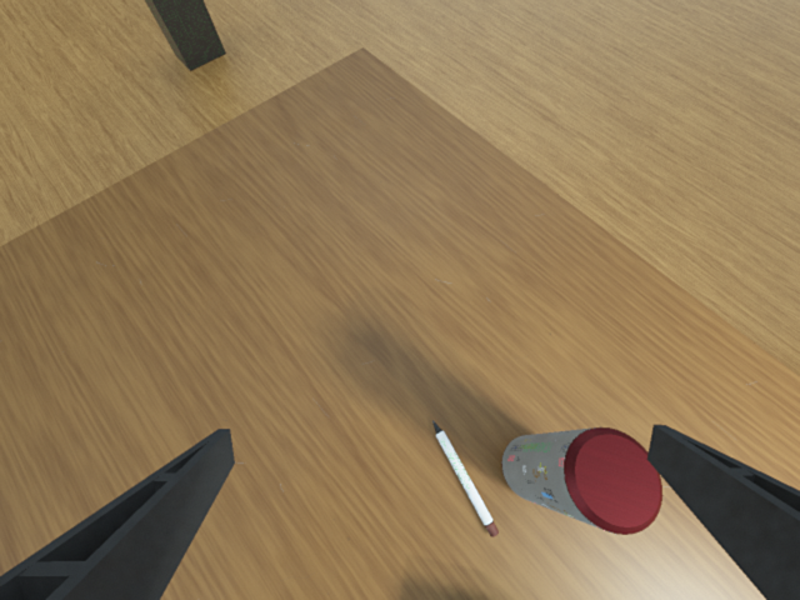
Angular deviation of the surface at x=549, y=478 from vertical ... 0 deg
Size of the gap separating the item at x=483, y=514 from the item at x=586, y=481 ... 1.0 inches
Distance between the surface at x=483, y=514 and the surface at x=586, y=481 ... 5.3 inches
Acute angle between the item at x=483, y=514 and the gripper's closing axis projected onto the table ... 62 deg
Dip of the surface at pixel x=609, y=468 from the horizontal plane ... 0 deg
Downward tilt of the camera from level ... 67 deg
